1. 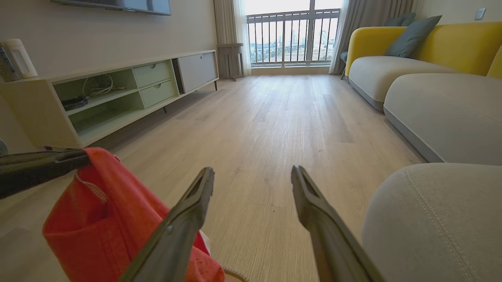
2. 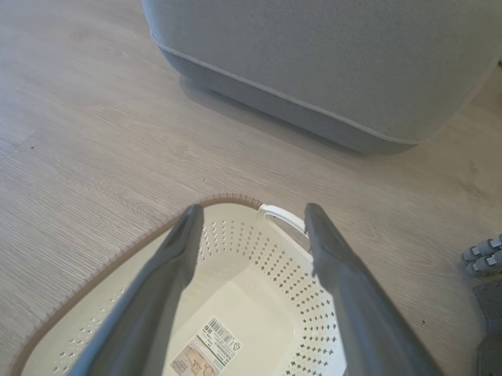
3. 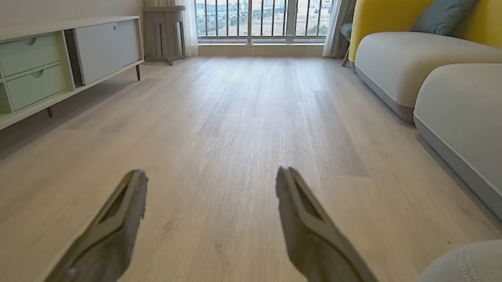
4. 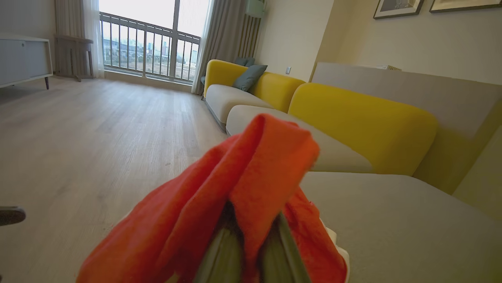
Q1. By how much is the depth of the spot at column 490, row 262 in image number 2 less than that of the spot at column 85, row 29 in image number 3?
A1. 1.4 metres.

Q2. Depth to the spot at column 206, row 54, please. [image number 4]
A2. 3.5 metres.

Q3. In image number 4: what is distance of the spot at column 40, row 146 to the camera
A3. 1.1 metres.

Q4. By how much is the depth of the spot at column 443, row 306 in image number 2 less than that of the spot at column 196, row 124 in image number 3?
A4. 1.4 metres.

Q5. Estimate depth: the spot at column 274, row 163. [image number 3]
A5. 1.4 metres.

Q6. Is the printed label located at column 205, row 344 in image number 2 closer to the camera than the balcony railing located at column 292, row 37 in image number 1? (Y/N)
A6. Y.

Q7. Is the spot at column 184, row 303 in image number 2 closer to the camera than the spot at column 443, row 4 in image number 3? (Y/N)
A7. Y.

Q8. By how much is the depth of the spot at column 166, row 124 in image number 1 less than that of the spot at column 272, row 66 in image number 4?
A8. 1.4 metres.

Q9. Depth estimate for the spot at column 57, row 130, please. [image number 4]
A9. 1.3 metres.

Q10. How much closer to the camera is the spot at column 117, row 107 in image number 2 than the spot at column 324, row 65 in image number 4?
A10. 1.4 metres.

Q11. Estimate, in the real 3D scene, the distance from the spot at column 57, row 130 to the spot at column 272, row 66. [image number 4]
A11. 2.7 metres.

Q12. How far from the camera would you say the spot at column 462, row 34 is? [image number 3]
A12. 2.2 metres.

